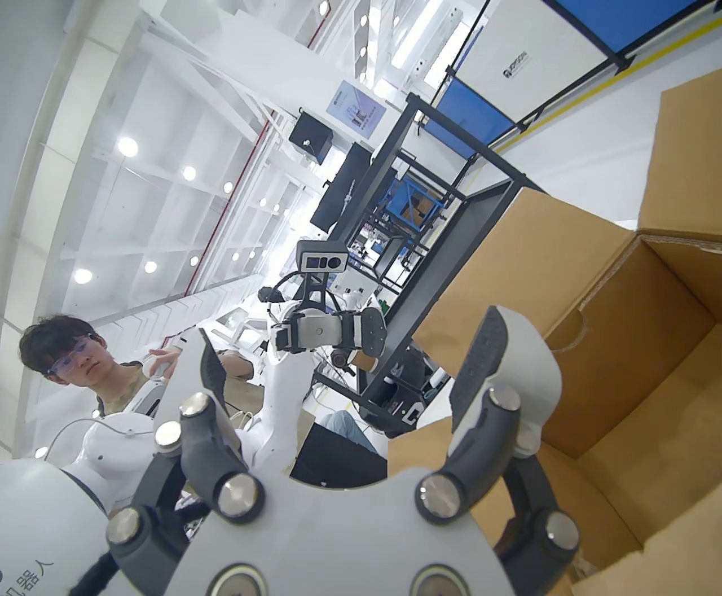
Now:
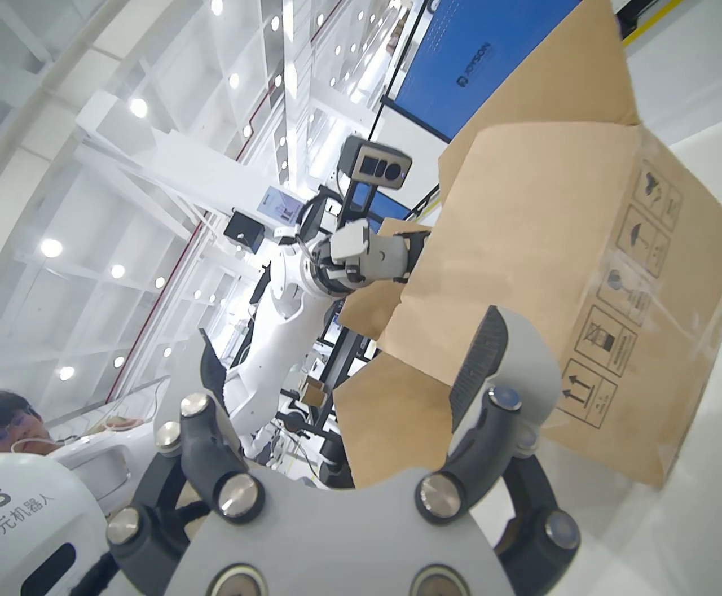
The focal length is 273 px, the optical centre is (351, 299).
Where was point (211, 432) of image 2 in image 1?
on the gripper
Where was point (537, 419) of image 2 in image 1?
on the gripper
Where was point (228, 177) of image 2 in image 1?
[296, 71]
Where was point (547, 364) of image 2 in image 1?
on the gripper
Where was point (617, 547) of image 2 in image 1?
out of view
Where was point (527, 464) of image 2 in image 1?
on the gripper
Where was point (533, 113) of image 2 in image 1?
out of view
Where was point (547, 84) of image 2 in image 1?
out of view
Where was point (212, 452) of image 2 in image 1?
on the gripper
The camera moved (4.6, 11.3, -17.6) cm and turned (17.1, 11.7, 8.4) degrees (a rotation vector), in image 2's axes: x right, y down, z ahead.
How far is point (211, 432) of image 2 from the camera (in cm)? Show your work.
Same point in image 1: it moves with the camera, so can't triangulate
Depth ≈ 7.1 cm
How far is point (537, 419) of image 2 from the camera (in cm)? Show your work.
Same point in image 1: it moves with the camera, so can't triangulate
Depth ≈ 7.3 cm
